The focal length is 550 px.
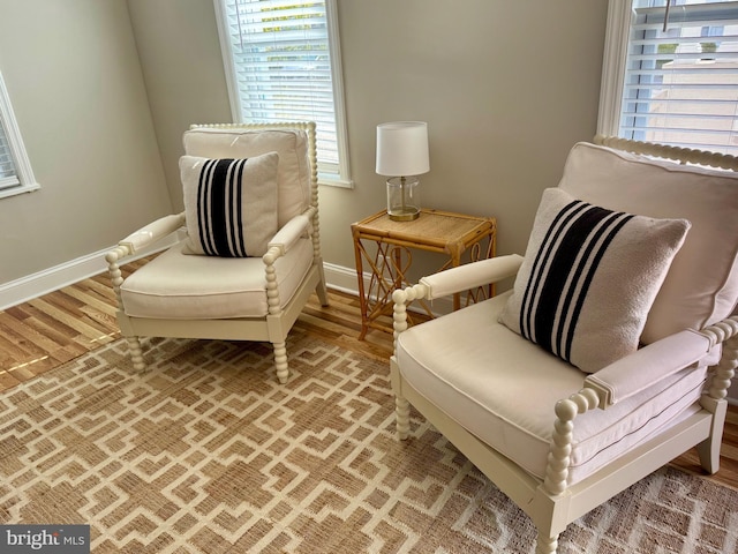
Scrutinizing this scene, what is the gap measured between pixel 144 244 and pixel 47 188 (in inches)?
51.5

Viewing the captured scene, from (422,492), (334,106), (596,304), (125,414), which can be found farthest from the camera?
(334,106)

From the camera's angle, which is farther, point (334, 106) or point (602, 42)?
point (334, 106)

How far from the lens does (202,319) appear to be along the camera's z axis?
2.31m

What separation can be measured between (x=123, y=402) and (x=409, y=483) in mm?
1295

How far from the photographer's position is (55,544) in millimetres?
1724

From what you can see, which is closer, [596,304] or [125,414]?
[596,304]

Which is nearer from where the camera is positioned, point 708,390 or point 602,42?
point 708,390

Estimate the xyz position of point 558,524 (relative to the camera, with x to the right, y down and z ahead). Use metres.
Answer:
(0.46, 0.60, 1.34)

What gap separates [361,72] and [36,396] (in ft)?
6.80

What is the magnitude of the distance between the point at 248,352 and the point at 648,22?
82.5 inches

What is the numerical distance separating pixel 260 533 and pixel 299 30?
2.32 m

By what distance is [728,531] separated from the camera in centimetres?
157

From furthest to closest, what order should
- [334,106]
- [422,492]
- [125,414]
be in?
[334,106] → [125,414] → [422,492]

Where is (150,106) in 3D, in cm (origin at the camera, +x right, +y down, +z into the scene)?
(-148, -115, 374)

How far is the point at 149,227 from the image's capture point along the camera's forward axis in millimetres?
2574

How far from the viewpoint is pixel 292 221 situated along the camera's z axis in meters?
2.46

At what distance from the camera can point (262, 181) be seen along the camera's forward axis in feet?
7.86

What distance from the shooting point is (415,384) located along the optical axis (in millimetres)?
1706

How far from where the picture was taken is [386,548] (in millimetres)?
1596

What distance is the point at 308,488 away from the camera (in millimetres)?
1827

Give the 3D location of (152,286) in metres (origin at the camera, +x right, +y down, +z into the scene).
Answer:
(-0.90, 0.04, 2.31)

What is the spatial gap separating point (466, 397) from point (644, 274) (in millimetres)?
552
